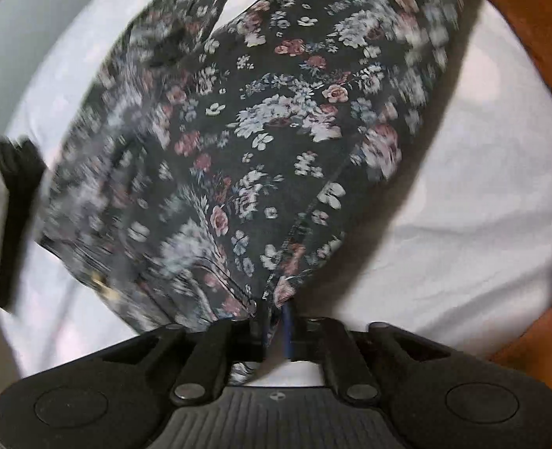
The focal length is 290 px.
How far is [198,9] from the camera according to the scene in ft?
1.078

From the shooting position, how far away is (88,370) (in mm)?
57

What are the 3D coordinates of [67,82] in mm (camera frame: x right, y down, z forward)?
(-488, -339, 492)

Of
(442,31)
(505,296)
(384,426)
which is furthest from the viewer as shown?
(442,31)

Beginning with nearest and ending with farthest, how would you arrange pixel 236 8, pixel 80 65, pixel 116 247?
1. pixel 116 247
2. pixel 236 8
3. pixel 80 65

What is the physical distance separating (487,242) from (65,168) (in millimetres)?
508

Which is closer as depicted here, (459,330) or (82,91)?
(459,330)

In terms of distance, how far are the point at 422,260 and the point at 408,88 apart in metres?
0.121

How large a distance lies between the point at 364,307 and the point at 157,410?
0.524 feet

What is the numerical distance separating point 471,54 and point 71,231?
483 mm

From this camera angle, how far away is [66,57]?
57.6 centimetres

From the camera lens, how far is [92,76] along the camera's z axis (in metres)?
0.429

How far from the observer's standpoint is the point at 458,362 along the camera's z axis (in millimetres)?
61

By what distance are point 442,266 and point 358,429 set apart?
156mm

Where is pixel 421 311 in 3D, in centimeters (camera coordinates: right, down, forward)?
(9.6, 5.7, 16.9)

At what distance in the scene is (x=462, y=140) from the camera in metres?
0.180

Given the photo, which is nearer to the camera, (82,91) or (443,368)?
(443,368)

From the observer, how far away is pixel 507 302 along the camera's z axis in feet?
0.477

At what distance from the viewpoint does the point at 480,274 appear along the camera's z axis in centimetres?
15.8

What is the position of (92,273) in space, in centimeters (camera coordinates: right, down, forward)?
(-20.3, 5.2, 27.2)

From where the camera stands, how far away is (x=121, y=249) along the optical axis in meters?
0.264

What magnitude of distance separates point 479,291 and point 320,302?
11.2 centimetres
